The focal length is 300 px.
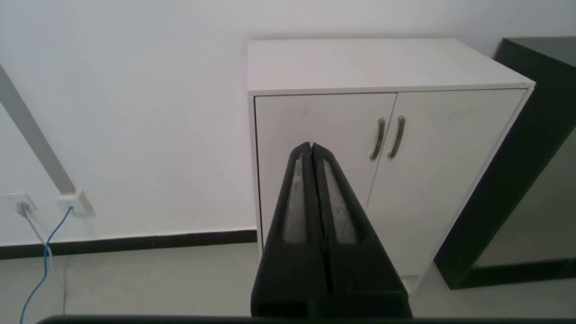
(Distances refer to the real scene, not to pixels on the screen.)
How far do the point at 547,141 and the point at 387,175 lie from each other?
1.368ft

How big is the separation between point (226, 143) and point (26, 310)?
3.195 feet

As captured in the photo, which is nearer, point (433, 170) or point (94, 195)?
point (433, 170)

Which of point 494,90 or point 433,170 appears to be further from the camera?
point 433,170

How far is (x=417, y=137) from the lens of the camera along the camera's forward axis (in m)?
0.638

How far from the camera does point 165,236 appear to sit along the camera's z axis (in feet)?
3.932

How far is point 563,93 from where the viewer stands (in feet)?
2.236

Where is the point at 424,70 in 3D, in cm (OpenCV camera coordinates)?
(29.1, -20.1, 61.6)

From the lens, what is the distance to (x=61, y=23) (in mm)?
698

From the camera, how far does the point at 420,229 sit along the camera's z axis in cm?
86.4

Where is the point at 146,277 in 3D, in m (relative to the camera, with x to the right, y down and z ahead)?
(-0.556, 0.444, 1.162)

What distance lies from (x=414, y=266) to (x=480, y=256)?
225mm

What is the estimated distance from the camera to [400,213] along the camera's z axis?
2.645 feet

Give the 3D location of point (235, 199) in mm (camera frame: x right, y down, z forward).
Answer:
(-196, 128, 1130)

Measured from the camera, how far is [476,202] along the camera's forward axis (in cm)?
96.7

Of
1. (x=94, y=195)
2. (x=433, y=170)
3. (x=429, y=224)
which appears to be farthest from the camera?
(x=94, y=195)

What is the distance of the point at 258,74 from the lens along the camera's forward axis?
1.867 feet

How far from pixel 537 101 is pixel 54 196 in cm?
149.7

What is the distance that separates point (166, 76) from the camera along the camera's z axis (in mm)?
801

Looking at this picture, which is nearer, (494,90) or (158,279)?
(494,90)

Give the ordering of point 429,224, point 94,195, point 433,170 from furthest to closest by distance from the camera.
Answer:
1. point 94,195
2. point 429,224
3. point 433,170

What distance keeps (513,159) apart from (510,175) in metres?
0.047

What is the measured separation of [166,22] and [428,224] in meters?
0.890
